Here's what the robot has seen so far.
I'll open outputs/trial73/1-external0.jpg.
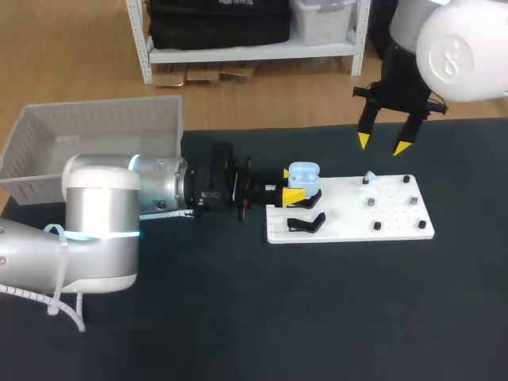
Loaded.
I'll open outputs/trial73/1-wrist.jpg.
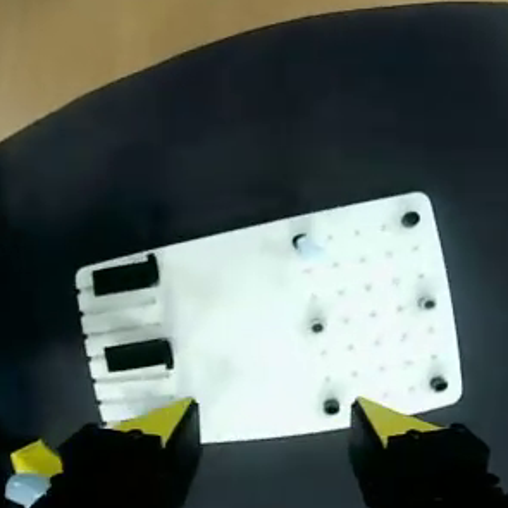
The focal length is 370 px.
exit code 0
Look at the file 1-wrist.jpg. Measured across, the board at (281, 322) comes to six inches.
